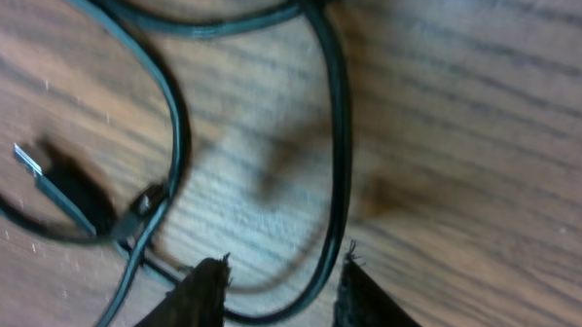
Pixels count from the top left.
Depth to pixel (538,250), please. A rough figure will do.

approximately 0.10 metres

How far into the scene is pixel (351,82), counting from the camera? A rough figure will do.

approximately 0.09 metres

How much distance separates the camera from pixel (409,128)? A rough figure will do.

approximately 0.09 metres

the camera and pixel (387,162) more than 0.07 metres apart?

yes

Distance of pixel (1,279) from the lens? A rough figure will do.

approximately 0.16 metres

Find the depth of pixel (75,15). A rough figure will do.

approximately 0.10 metres

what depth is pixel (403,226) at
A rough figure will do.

approximately 0.11 metres

